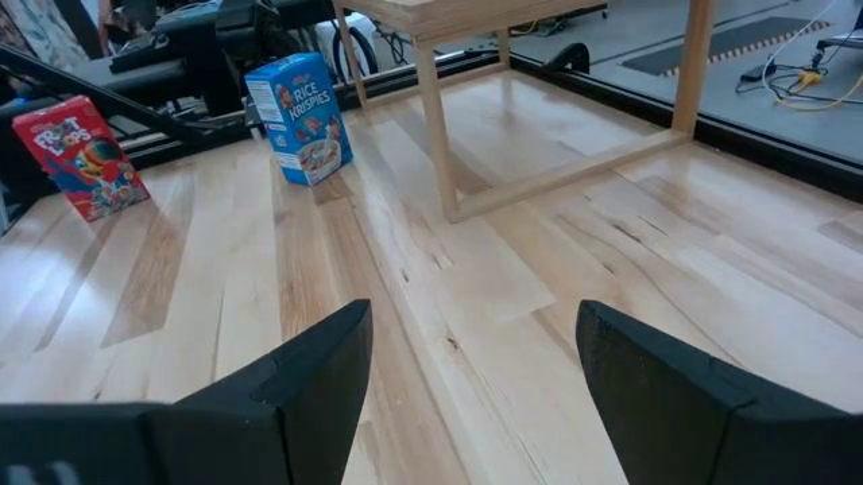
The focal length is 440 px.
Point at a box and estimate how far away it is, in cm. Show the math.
Location: (291, 93)
Edges: (280, 61), (327, 175)
Apparent size = sqrt((327 - 280)**2 + (175 - 61)**2) = 123 px
Real size ~ 12.8 cm
Depth = focal length * real size / apparent size = 440 * 12.8 / 123 = 45.8 cm
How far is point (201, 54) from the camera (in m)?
0.99
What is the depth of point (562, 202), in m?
0.37
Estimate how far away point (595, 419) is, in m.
0.21
